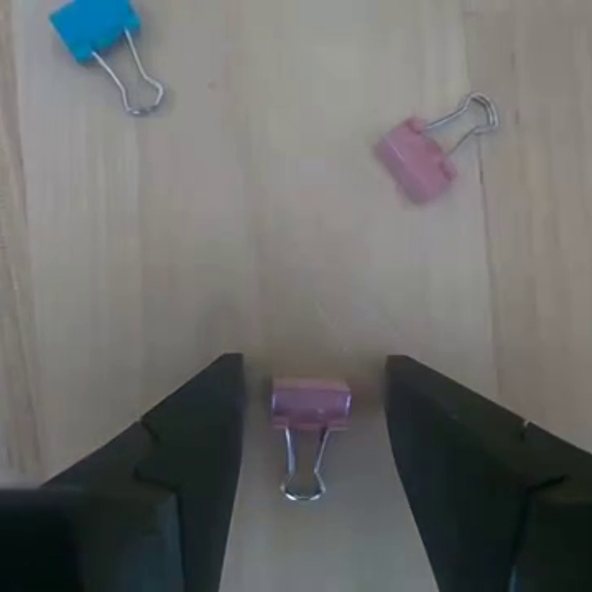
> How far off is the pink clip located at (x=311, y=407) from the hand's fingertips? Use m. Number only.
0.016
